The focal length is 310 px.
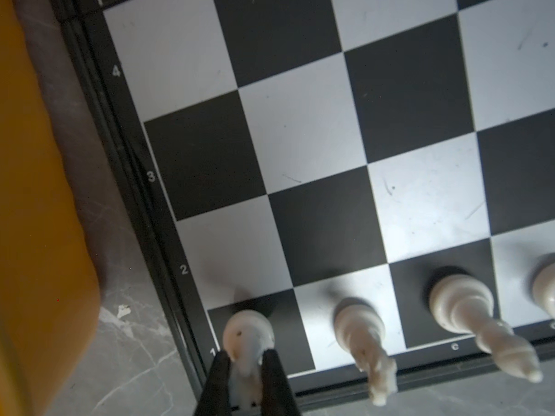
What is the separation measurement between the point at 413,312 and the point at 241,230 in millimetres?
71

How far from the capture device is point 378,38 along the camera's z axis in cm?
9.9

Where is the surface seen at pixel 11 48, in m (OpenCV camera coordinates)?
(-0.093, -0.052, 0.096)

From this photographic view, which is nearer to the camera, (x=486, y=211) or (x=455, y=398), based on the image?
(x=486, y=211)

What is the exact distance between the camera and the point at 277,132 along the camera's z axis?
0.344 feet

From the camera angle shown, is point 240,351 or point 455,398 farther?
point 455,398

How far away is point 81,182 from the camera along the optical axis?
0.12 meters

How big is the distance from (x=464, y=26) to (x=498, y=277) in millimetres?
82

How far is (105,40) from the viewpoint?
0.10 m

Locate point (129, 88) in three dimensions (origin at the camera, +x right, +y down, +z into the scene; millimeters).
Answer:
(-51, -39, 99)

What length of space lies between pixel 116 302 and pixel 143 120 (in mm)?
86

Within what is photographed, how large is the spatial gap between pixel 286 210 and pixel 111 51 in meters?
0.08

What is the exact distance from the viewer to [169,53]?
9.8cm

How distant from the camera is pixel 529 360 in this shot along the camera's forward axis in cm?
9.1

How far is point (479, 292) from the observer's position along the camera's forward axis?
0.370 feet

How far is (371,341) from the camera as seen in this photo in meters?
0.10

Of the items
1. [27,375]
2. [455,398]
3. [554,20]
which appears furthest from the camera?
[455,398]
